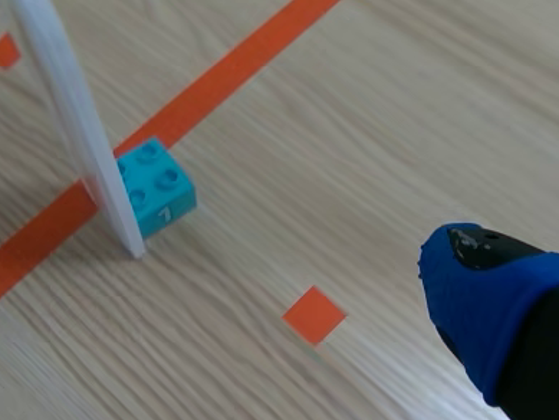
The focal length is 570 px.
- Depth-wise, pixel <460, 344> or the small teal brick near <155, 187>: which comes first?
- Pixel <460, 344>.
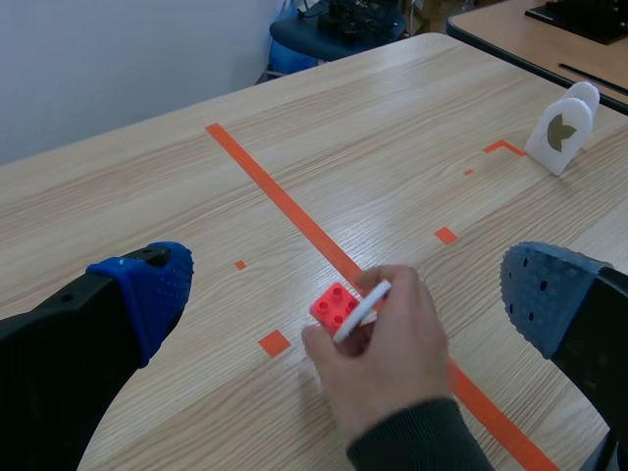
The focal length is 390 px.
- Depth-wise, pixel <344, 32> or pixel <170, 400>: which comes first?
- Pixel <170, 400>.
